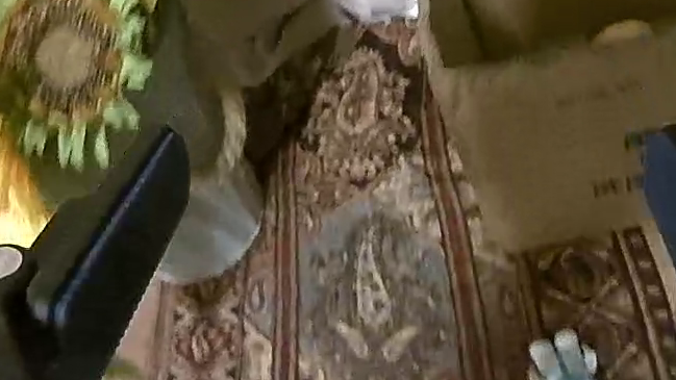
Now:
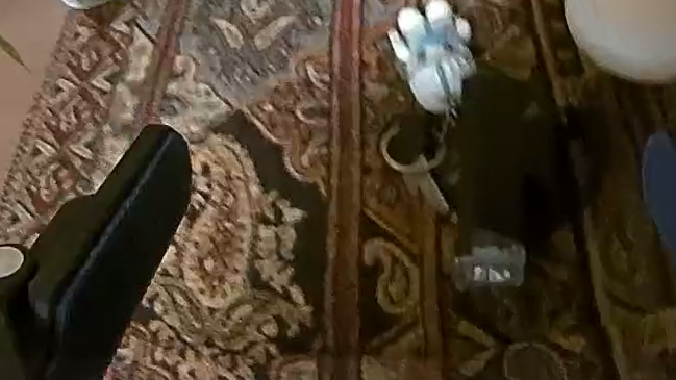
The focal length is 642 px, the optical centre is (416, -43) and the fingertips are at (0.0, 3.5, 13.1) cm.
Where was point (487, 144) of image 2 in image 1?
out of view
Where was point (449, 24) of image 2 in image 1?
[579, 357]
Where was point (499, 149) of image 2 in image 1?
out of view
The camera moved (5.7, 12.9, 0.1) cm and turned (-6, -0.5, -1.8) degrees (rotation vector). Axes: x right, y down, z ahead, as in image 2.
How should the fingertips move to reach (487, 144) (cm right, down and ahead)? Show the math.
Same point in image 1: out of view, so can't triangulate
Depth by eye ≈ 19.7 cm
Right of the camera ≈ 2.3 cm
Down from the camera ≈ 5.9 cm
From the fingertips = (right, down, depth) − fingertips = (2.3, 5.9, 19.7) − (0.0, 3.5, 13.1) = (2.3, 2.4, 6.6) cm
Between the fingers? no
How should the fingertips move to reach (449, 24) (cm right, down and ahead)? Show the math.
Same point in image 1: (579, 357)
Lens distortion: too large to triangulate
Depth by eye ≈ 25.8 cm
Right of the camera = (x − centre x) × depth / focal length = (449 − 416) × 25.8 / 642 = 1.3 cm
Down from the camera = (y − centre y) × depth / focal length = (24 − (-43)) × 25.8 / 642 = 2.7 cm
From the fingertips = (right, down, depth) − fingertips = (1.3, 2.7, 25.8) − (0.0, 3.5, 13.1) = (1.3, -0.8, 12.7) cm
Between the fingers? no
